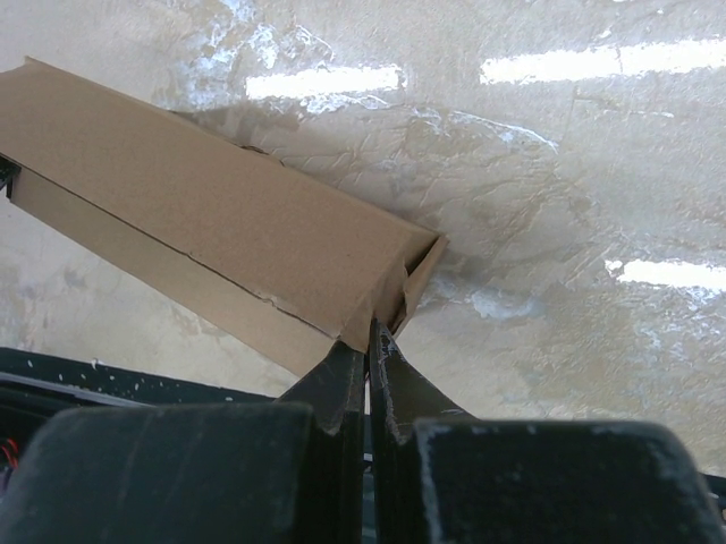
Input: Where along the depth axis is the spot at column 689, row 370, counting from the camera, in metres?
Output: 0.206 metres
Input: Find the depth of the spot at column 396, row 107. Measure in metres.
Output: 0.219 metres
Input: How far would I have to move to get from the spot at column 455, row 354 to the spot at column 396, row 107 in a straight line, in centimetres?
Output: 13.3 centimetres
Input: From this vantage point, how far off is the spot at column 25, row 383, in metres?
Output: 0.401 metres
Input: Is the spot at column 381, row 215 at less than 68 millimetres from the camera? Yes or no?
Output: no
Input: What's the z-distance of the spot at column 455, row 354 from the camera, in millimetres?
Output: 245 millimetres
